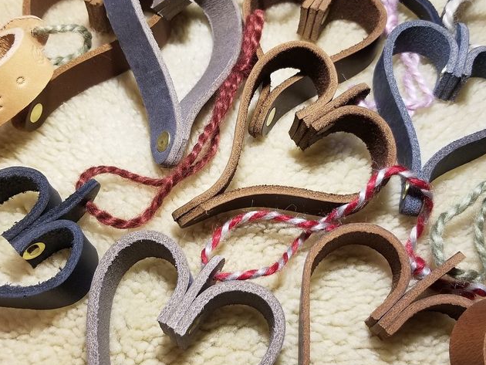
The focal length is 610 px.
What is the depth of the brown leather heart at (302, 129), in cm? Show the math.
Edge pixels: (288, 42), (186, 228)
Physical size ~ 8.6 cm
Apparent size = sqrt((288 - 186)**2 + (228 - 42)**2) = 212 px
Distance = focal length * physical size / apparent size = 610 * 8.6 / 212 = 24.7 cm
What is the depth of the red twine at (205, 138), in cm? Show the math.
Edge pixels: (78, 189), (263, 14)
Physical size ~ 10.9 cm
Apparent size = sqrt((263 - 78)**2 + (189 - 14)**2) = 255 px
Distance = focal length * physical size / apparent size = 610 * 10.9 / 255 = 26.1 cm
